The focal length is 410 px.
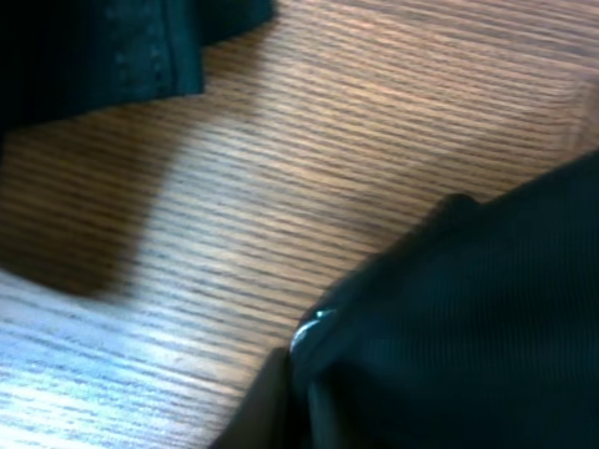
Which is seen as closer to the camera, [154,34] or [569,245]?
[154,34]

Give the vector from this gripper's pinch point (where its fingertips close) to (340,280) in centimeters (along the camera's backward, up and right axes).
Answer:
(-0.5, 2.0, 1.0)

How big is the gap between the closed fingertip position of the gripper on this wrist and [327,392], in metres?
0.025

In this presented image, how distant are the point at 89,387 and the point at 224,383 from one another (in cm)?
3.4

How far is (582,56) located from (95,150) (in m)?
0.120

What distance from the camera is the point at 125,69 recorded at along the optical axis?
0.237 feet

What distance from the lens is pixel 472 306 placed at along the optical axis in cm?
9.4

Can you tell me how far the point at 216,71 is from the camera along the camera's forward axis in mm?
97

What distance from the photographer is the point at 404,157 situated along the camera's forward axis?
98mm

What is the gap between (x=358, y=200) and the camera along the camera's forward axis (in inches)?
3.89

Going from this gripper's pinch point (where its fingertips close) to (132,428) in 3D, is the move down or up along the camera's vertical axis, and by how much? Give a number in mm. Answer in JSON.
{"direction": "down", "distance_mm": 18}

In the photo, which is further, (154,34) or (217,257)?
(217,257)

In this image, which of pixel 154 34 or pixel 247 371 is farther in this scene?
pixel 247 371

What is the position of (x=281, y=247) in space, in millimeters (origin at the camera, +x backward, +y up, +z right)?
(-100, -6, -4)

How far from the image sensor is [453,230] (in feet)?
0.313

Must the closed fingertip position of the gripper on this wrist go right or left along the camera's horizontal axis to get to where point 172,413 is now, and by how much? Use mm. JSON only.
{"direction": "left", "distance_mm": 32}

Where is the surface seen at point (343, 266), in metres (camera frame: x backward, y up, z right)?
(-0.100, -0.010, 0.011)

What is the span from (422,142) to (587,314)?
0.056 metres

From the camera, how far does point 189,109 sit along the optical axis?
9.8 cm

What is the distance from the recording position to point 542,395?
97mm

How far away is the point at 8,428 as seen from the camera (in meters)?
0.103

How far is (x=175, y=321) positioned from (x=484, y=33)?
0.338 ft

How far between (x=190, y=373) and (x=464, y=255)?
0.073 metres

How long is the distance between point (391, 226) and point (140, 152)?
6.4cm

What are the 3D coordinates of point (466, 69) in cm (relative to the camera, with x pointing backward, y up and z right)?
(-9.6, 3.7, 4.0)
